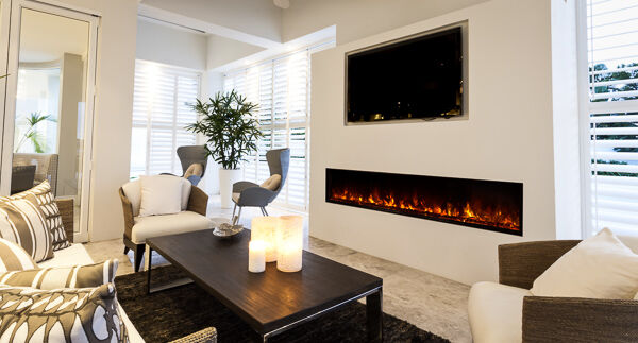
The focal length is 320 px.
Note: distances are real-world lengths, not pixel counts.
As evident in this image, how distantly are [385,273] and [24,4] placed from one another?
4.44 metres

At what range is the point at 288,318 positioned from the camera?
1.25 metres

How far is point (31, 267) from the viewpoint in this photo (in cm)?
108

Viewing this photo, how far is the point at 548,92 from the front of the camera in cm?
221

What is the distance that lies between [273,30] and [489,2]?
134 inches

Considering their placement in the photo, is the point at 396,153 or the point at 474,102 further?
the point at 396,153

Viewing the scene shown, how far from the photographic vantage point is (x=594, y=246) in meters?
1.27

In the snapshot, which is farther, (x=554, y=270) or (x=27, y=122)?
(x=27, y=122)

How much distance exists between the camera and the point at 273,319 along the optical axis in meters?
1.22

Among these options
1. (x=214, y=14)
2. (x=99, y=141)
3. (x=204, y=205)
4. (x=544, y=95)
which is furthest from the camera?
(x=214, y=14)

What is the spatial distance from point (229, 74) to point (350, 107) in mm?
4738

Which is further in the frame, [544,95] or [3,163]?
[3,163]

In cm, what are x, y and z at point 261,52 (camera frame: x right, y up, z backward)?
(-104, 213, -577)

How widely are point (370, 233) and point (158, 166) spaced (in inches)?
208

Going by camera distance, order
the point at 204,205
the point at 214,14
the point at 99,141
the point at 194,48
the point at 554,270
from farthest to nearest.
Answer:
the point at 194,48, the point at 214,14, the point at 99,141, the point at 204,205, the point at 554,270

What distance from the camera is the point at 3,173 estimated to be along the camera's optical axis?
3.22 m

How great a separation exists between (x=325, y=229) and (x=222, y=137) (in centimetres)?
288

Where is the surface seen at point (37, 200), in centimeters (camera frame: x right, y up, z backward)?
(-159, -16, -182)

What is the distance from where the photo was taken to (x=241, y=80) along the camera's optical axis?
23.1ft

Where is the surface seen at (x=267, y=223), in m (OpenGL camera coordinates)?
(-0.30, -0.30, -1.85)

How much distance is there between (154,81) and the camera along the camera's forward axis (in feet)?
22.0

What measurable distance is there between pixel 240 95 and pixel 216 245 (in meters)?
4.82

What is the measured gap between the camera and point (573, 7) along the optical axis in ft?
8.56
